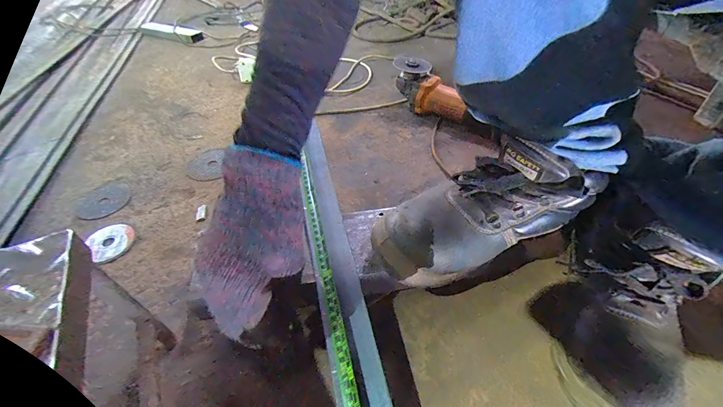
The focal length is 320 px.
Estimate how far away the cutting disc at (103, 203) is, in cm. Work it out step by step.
Endpoints: (75, 215), (130, 188)
True size ≈ 10.0 cm
Size in the image = √((130 - 75)² + (215 - 188)²) = 61 px
Distance from the camera = focal length · true size / size in the image = 320 · 10.0 / 61 = 52.5 cm
